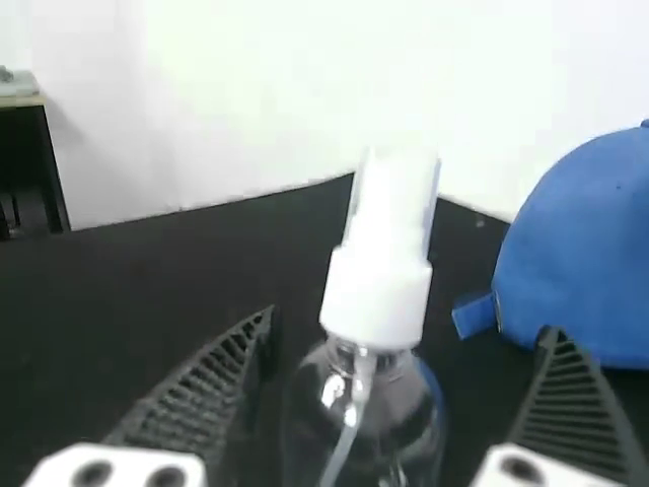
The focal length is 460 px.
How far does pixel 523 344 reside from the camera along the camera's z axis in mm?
266

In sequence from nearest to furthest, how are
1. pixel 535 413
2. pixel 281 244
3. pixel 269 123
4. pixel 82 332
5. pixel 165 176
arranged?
1. pixel 535 413
2. pixel 82 332
3. pixel 281 244
4. pixel 269 123
5. pixel 165 176

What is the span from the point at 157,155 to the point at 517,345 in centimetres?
92.8

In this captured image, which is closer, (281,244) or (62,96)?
(281,244)

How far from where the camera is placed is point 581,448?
7.9cm

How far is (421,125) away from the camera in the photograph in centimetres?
47.0

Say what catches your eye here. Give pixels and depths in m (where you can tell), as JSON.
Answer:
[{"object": "held bottle", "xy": [366, 406]}, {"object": "blue cap", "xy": [588, 264], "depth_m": 0.241}]

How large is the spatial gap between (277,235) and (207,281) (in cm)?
7.9

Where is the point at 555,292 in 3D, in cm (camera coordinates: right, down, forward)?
(13.0, 3.0, 25.2)

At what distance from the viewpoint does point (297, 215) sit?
0.397 m

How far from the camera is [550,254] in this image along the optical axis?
0.256 meters

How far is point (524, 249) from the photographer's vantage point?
0.879 ft

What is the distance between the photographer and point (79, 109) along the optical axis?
1.329 meters

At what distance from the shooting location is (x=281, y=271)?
1.057 feet

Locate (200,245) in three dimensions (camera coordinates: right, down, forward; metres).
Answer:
(-0.089, 0.006, 0.346)

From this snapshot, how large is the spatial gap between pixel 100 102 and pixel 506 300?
1228 millimetres

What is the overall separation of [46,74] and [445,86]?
1230 millimetres

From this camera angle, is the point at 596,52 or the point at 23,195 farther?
the point at 23,195
